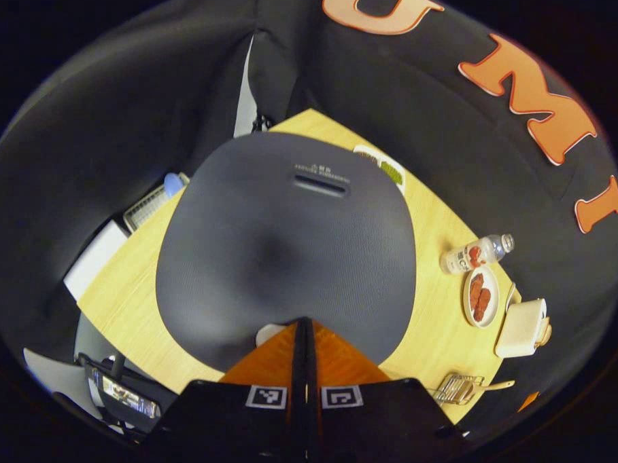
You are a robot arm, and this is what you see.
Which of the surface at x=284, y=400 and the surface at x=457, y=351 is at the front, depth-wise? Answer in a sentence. The surface at x=284, y=400 and the surface at x=457, y=351 differ in depth, and the closer of them is the surface at x=284, y=400.
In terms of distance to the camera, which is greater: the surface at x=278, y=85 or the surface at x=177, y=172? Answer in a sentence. Comparing the surface at x=177, y=172 and the surface at x=278, y=85, the more distant object is the surface at x=177, y=172.
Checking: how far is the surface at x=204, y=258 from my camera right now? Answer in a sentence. Along the camera's viewing axis, the surface at x=204, y=258 is 5.5 inches out.
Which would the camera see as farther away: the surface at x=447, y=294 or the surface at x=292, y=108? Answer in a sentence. Between the surface at x=292, y=108 and the surface at x=447, y=294, the one that lies farther from the camera is the surface at x=292, y=108.
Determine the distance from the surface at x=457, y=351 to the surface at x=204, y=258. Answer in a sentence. distance from the surface at x=457, y=351 to the surface at x=204, y=258 is roughly 22.9 inches
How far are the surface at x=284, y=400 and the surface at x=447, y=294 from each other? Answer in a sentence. The surface at x=284, y=400 and the surface at x=447, y=294 are 19.7 inches apart.
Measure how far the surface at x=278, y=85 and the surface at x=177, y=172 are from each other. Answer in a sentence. Taking depth into account, the surface at x=278, y=85 and the surface at x=177, y=172 are 26.4 inches apart.
